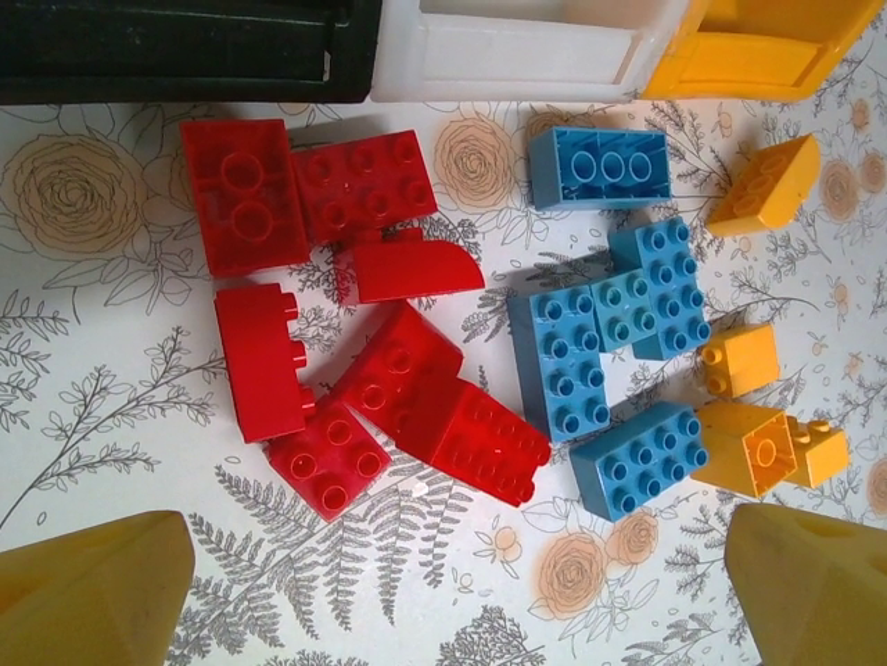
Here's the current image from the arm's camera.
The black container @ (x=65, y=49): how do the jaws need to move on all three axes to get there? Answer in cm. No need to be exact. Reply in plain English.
I can touch the black container @ (x=65, y=49) with my fingertips by moving 10 centimetres left, 8 centimetres up and 9 centimetres forward.
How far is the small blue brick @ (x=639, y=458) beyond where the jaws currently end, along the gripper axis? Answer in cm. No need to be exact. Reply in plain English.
In the gripper's forward direction, the gap from the tips to the small blue brick @ (x=639, y=458) measures 12 centimetres.
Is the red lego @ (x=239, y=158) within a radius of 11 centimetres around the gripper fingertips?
No
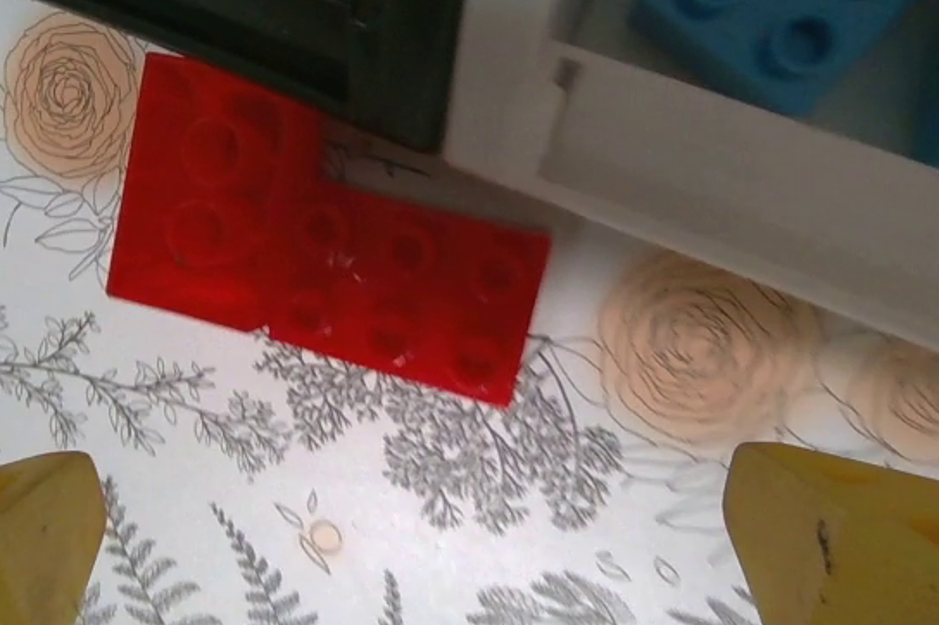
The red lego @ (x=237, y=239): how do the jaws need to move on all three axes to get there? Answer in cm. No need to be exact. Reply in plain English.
I can touch the red lego @ (x=237, y=239) with my fingertips by moving 3 centimetres left, 2 centimetres up and 4 centimetres forward.
